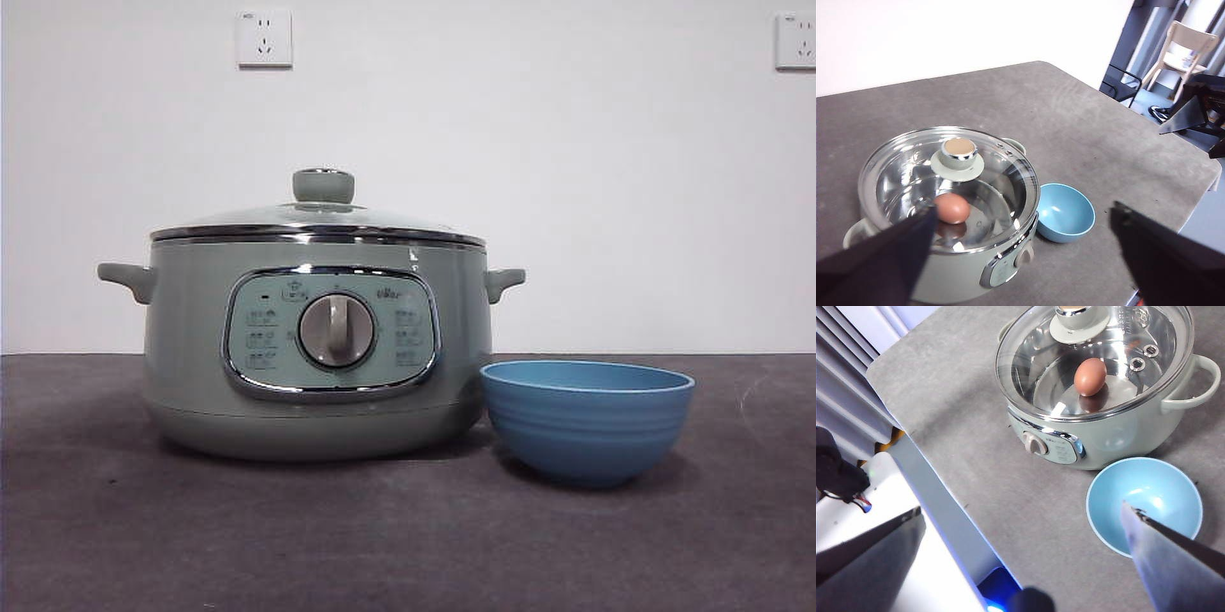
Would you say the plate at (1064, 212) lies more than 0.28 metres from where the camera is? True or false?

True.

Let me check the distance from the chair at (1186, 48) to the brown egg at (951, 208). [m]

2.875 metres.

In this picture, how far from the camera is pixel (1116, 203)? [m]

0.602 metres.

How far does the camera sit from the brown egg at (951, 208)? [m]

0.438 metres.

Say which is nearer to the lens: pixel (1144, 266) or the chair at (1186, 48).

Pixel (1144, 266).

Find the real distance, not the image one, between the plate at (1064, 212) and pixel (1144, 266). [m]

0.463 metres.

Can you tell if pixel (1000, 57) is more than 0.43 metres away from the camera? True or false?

True.

